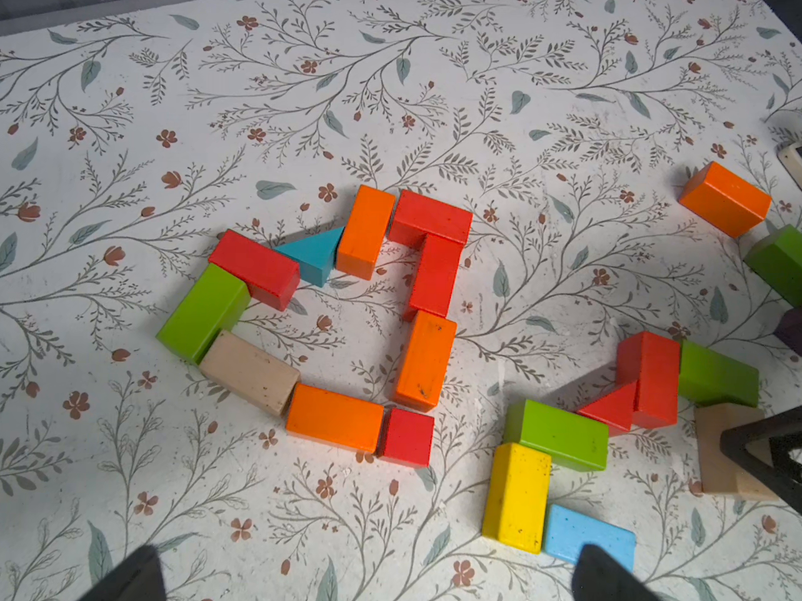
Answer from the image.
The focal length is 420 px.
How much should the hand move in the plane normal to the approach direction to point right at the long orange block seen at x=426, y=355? right 42 millimetres, down 59 millimetres
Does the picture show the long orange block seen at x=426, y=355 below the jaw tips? no
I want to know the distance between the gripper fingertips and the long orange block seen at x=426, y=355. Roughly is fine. around 201 millimetres
